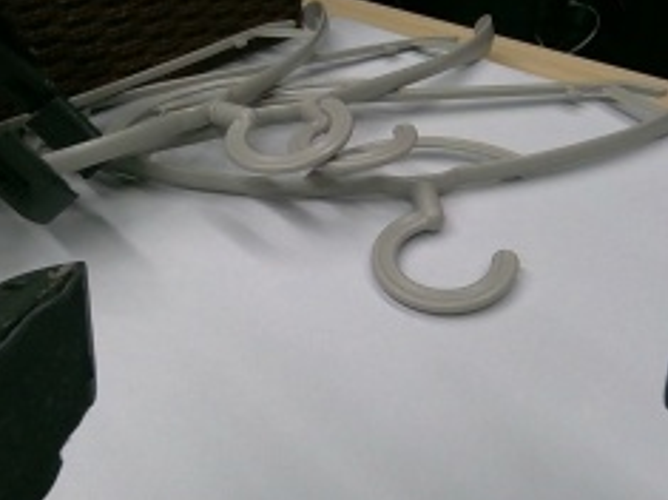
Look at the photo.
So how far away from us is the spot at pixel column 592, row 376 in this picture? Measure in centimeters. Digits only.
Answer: 24
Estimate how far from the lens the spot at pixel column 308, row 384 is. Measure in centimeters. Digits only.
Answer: 24
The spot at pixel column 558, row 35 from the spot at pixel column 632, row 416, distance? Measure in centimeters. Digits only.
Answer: 153
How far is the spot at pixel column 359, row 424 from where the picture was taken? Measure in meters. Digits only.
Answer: 0.23
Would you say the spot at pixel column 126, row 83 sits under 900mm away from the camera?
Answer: yes
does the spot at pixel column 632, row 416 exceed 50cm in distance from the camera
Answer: no
